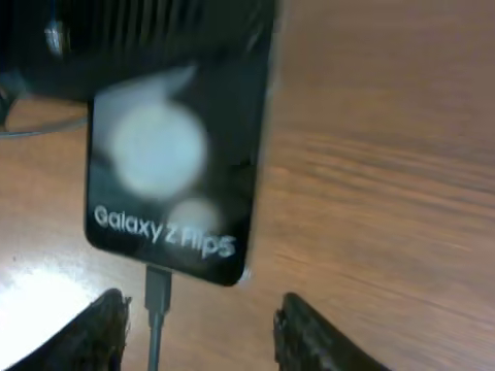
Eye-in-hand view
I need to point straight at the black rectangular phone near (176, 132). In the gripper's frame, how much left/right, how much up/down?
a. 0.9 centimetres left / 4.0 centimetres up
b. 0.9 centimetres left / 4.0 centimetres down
a
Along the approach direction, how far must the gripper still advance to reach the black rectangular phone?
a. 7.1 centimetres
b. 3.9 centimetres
b
